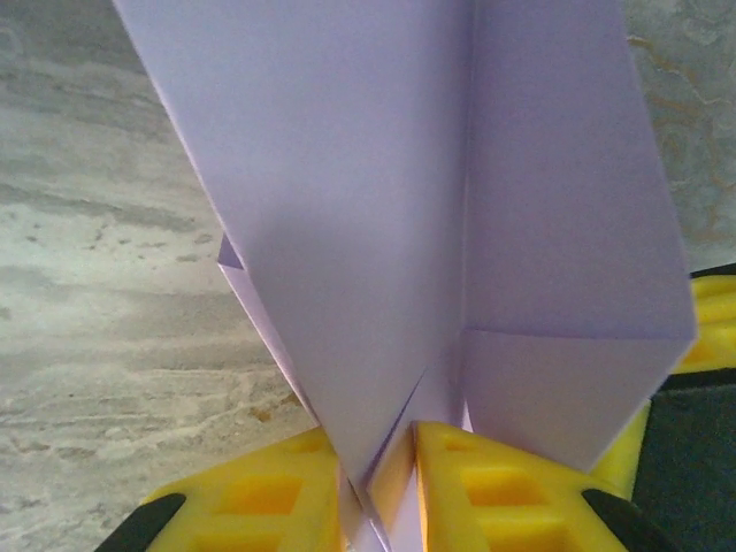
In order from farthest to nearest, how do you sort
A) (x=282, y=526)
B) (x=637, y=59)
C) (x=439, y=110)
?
(x=637, y=59)
(x=439, y=110)
(x=282, y=526)

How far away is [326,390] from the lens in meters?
0.075

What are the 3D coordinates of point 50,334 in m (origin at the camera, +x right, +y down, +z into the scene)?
(-0.051, 0.009, 0.070)

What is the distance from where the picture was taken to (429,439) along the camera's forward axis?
8.0 centimetres

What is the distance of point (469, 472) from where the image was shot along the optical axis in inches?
2.74

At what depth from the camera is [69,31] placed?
6.1cm

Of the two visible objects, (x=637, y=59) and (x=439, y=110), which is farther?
(x=637, y=59)

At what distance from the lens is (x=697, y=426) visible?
63 mm

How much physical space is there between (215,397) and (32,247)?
39mm

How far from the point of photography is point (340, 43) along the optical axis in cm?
6.8

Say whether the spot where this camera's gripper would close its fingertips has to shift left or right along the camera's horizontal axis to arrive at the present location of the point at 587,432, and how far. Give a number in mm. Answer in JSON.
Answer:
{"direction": "right", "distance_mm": 33}

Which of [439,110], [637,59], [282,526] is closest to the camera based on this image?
[282,526]

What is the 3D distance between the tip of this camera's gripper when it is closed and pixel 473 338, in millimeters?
29

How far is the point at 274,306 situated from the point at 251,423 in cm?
3.5

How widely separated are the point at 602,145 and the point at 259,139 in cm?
5.3

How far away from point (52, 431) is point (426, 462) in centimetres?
6.2

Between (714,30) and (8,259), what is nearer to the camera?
(8,259)

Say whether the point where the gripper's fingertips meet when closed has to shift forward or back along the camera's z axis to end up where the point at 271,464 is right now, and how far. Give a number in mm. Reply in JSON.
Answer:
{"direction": "back", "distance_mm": 20}

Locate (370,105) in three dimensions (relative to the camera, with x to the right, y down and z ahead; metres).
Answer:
(0.000, -0.027, 0.072)

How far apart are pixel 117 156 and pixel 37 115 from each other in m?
0.011

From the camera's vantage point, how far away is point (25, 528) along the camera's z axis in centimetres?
7.7

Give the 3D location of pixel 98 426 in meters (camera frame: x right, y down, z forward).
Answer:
(-0.047, 0.026, 0.077)

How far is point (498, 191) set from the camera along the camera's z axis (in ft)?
0.278

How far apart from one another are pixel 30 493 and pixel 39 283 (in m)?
0.037

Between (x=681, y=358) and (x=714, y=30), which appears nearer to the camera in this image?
(x=681, y=358)

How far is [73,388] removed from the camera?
7.4cm

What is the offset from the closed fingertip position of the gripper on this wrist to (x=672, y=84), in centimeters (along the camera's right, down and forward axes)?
(7.2, -8.2, 1.7)
